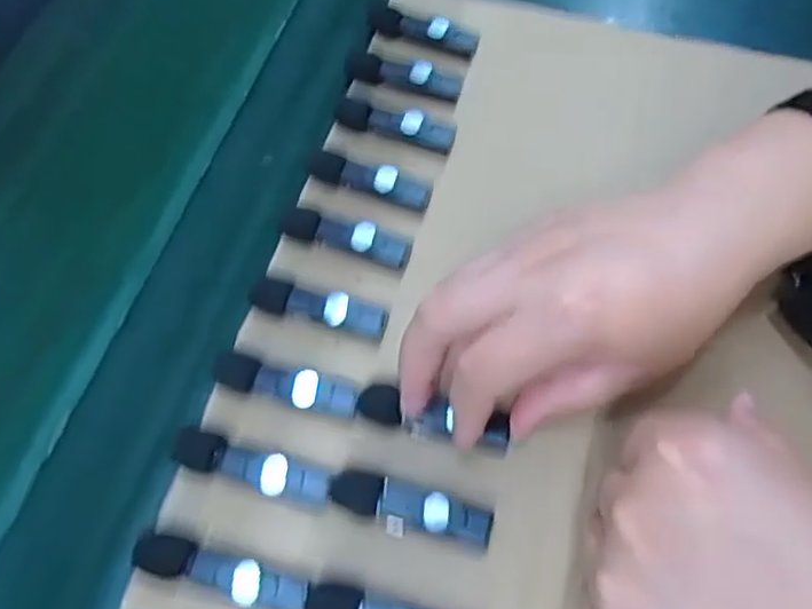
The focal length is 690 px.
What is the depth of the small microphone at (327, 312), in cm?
31.3
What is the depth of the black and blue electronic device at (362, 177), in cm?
34.3
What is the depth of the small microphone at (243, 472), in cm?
27.8
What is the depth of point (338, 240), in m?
0.323
